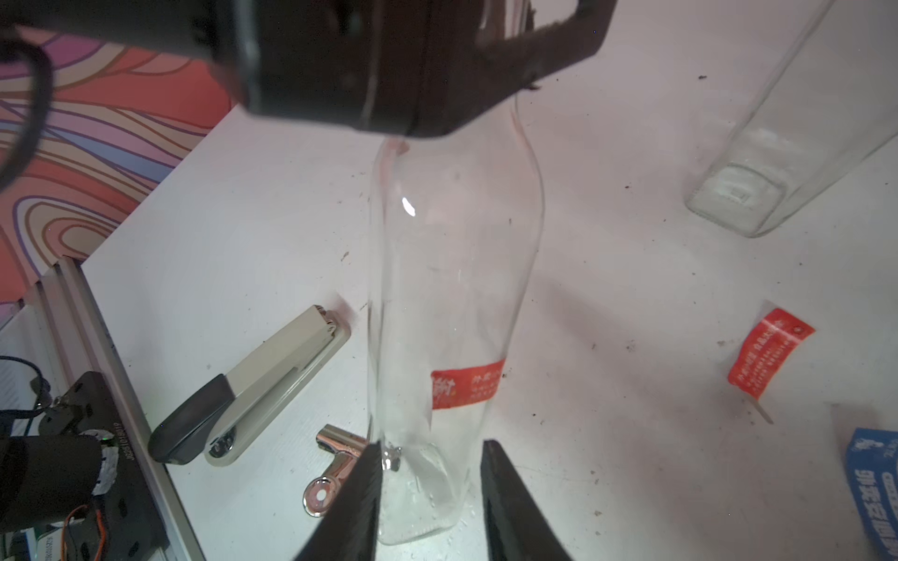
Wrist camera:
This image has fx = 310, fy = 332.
Report the distance the red label at pixel (781, 332) lies ahead of the fingertips along the gripper's heading. [centimeters] Number only. 10.2
L/R offset to the red label at pixel (781, 332) from the tips? [centimeters] Number only. Positive means right. +21.7
